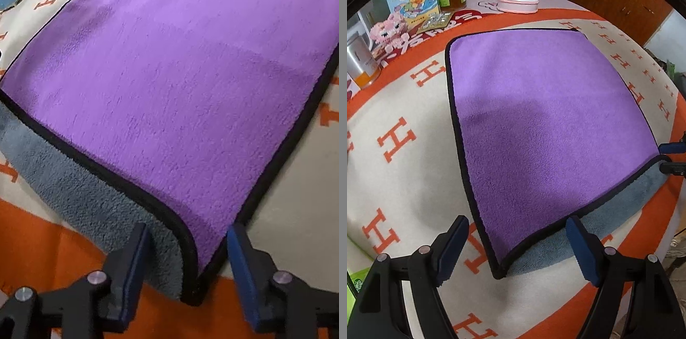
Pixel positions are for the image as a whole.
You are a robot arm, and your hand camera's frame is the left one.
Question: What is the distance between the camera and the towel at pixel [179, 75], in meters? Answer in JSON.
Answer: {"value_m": 0.162}

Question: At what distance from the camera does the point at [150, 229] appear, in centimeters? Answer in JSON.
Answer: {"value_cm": 12.8}

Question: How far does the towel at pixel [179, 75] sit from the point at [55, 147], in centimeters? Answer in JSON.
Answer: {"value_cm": 10.2}

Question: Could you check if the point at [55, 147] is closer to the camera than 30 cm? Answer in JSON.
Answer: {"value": true}

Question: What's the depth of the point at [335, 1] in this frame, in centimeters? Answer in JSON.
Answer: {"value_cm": 14.4}

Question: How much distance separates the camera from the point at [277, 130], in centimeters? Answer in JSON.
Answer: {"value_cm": 13.5}

